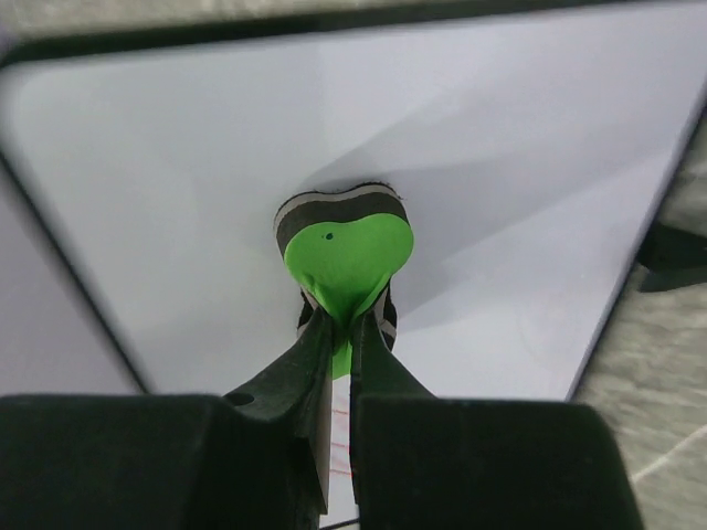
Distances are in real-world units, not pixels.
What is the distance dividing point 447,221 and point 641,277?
91 millimetres

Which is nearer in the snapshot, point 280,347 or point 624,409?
point 280,347

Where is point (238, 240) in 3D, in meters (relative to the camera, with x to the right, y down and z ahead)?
(-0.041, -0.007, 0.142)

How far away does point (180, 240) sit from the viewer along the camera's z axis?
0.139 meters

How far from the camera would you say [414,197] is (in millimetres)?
141

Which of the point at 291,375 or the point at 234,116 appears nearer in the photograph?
the point at 291,375

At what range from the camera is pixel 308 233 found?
0.363 feet

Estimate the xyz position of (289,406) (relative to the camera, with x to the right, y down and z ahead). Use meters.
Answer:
(-0.011, 0.022, 0.068)

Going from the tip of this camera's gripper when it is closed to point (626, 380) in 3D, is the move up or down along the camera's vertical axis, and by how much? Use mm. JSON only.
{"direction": "down", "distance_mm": 48}

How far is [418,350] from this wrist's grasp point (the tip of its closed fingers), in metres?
0.070

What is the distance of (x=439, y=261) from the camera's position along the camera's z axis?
165mm

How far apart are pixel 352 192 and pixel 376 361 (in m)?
0.049

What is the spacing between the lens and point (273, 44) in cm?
10.7

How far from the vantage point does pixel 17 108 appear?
108 mm

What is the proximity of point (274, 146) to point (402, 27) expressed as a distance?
46 millimetres

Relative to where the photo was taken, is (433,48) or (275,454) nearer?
(275,454)

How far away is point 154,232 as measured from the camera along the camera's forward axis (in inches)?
5.33

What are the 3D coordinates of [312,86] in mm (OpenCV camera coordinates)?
(-13, -47, 114)

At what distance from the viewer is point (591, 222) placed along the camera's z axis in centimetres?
16.3

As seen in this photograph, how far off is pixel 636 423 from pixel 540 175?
19.6 centimetres

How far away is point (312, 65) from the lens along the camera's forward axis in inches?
4.38

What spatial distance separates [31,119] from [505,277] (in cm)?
16.4

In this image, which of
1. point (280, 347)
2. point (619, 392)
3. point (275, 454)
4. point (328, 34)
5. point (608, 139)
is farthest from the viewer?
point (619, 392)

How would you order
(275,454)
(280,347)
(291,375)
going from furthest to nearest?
(280,347) > (291,375) > (275,454)

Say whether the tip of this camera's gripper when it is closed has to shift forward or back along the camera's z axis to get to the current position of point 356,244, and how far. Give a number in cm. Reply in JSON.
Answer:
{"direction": "back", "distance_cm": 3.4}

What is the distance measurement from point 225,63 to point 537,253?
12.9cm

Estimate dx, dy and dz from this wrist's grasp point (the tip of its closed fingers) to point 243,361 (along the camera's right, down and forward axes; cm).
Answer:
(-4.5, 2.4, 3.6)
